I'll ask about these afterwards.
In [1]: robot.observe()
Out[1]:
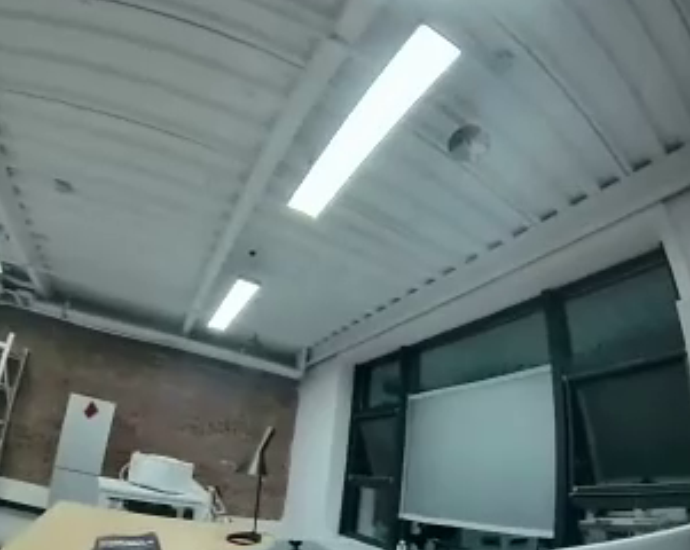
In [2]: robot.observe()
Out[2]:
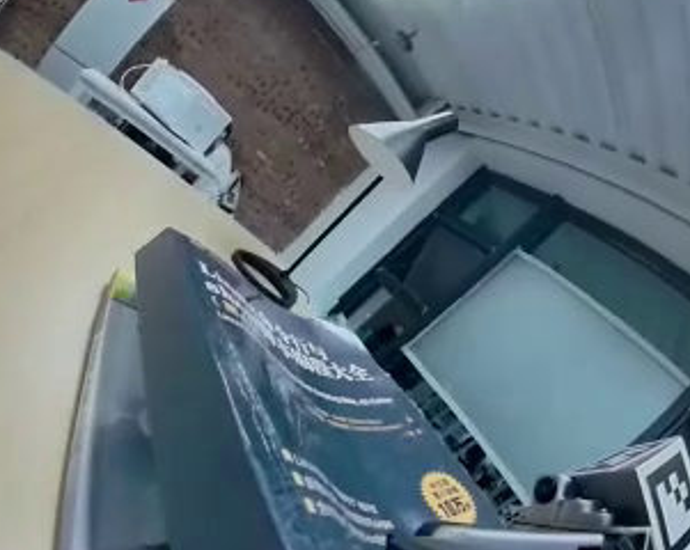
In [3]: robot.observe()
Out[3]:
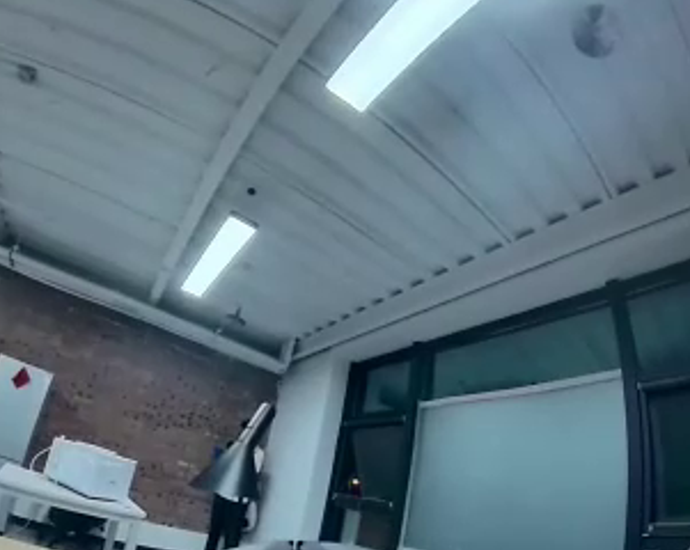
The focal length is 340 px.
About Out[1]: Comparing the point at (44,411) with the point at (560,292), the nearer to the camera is the point at (560,292).
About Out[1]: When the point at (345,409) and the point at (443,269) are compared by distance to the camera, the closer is the point at (443,269).
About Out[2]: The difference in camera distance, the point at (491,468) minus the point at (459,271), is -3.6 feet.
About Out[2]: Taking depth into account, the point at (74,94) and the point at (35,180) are 4.8 feet apart.
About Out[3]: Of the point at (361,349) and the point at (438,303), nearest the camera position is the point at (438,303).
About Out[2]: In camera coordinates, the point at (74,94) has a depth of 4.0 feet.
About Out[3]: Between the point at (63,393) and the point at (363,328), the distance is 10.4 feet.
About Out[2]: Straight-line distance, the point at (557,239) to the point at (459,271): 2.8 feet.
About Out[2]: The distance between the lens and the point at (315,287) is 11.3 feet.
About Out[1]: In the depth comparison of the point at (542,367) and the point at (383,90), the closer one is the point at (383,90).
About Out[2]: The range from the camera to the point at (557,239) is 9.1 feet.
